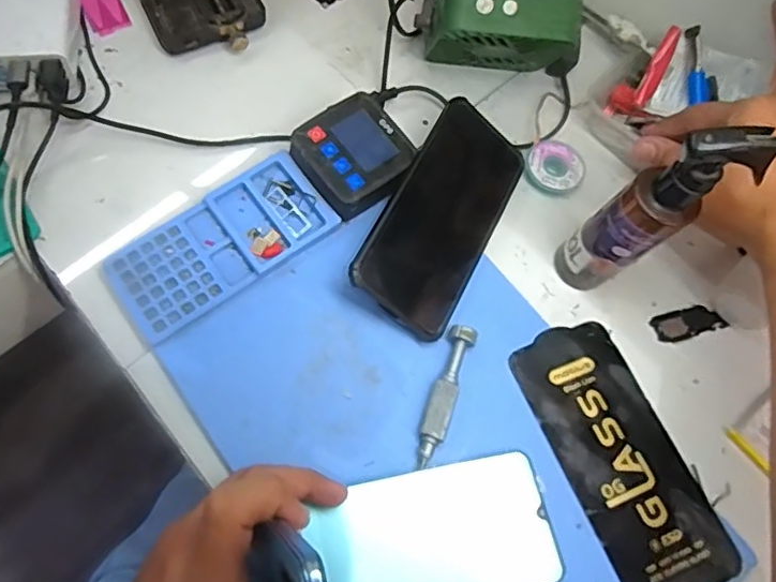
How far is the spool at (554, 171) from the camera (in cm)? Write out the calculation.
Edge pixels: (524, 168), (585, 168)
True size across the line of sight: about 4.6 cm
Size in pixels = 585 - 524 = 61 px
Focal length: about 610 px
Depth = focal length * true size / size in pixels = 610 * 4.6 / 61 = 46.0 cm
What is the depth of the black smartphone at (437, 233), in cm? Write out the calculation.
Edge pixels: (496, 129), (387, 313)
True size across the line of sight: about 14.7 cm
Size in pixels = sqrt((496 - 387)^2 + (313 - 129)^2) = 214 px
Depth = focal length * true size / size in pixels = 610 * 14.7 / 214 = 41.9 cm
